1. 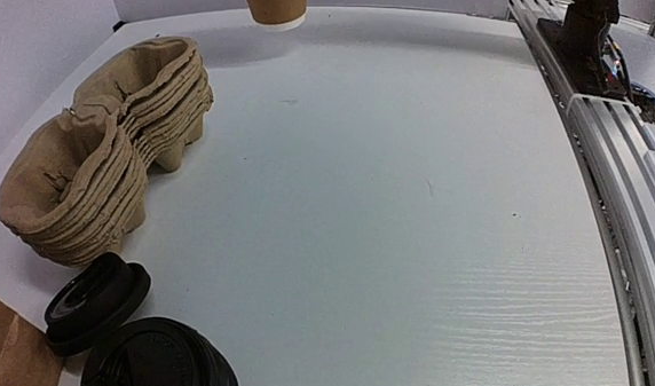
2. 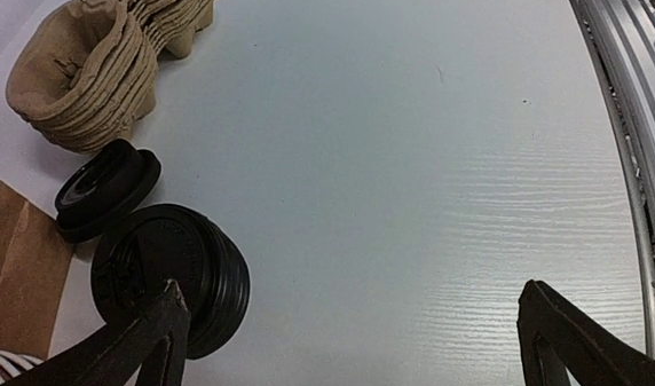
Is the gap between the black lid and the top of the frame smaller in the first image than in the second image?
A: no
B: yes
A
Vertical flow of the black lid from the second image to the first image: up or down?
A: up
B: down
B
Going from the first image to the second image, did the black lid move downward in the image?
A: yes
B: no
B
